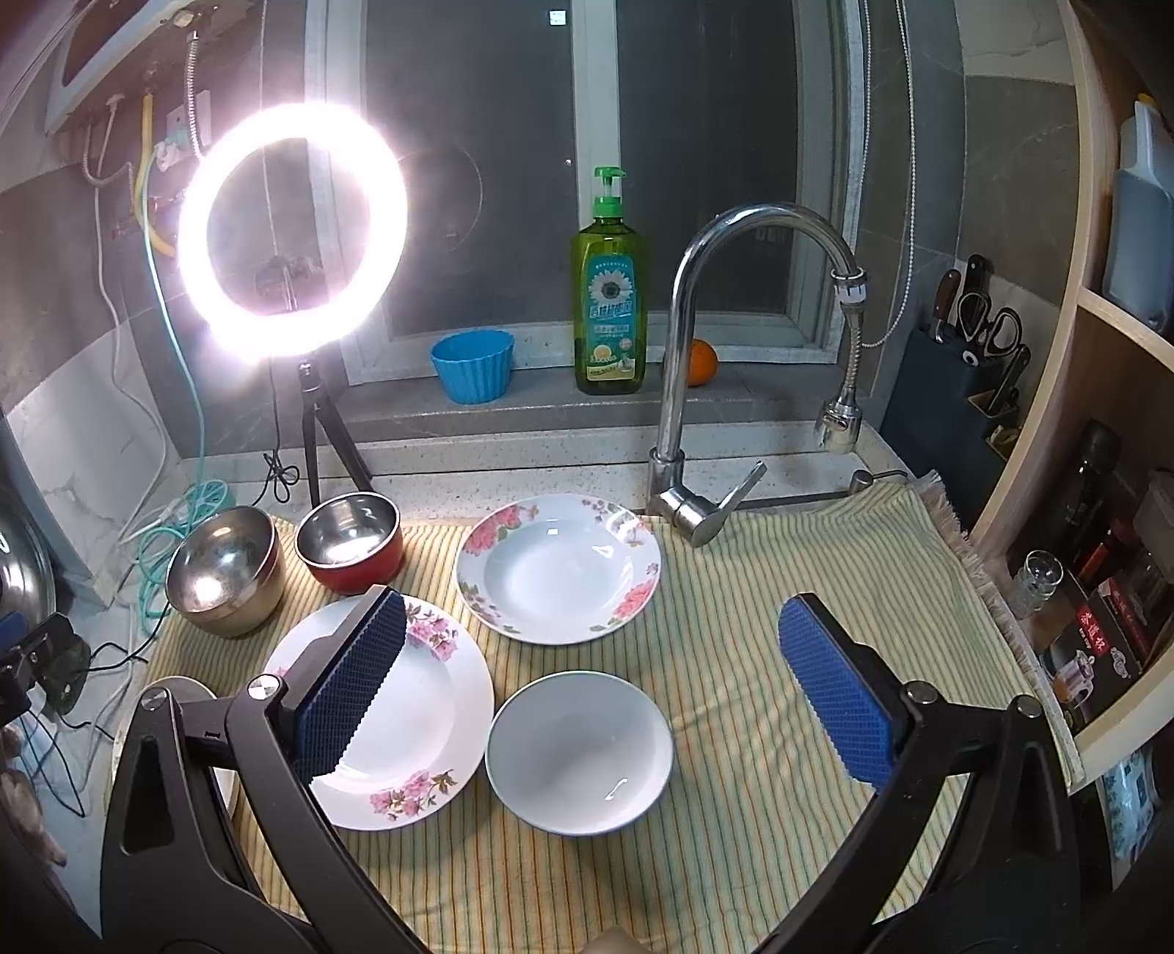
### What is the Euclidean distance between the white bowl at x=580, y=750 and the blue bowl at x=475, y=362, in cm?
Roughly 42.7 centimetres

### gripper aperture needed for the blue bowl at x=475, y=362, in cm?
Roughly 9.5 centimetres

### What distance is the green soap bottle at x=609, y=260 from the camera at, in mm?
Roughly 467 millimetres

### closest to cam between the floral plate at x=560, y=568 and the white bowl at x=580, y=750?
The white bowl

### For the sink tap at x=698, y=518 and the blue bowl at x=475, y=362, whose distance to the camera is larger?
The blue bowl

